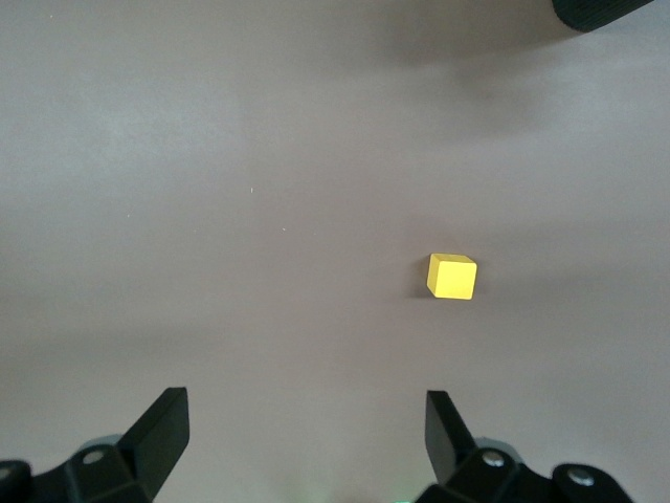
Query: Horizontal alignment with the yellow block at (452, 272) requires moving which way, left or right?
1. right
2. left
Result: 1
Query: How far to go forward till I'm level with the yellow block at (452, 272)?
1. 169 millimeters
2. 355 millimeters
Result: 2
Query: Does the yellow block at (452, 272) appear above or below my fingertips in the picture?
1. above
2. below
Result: 1
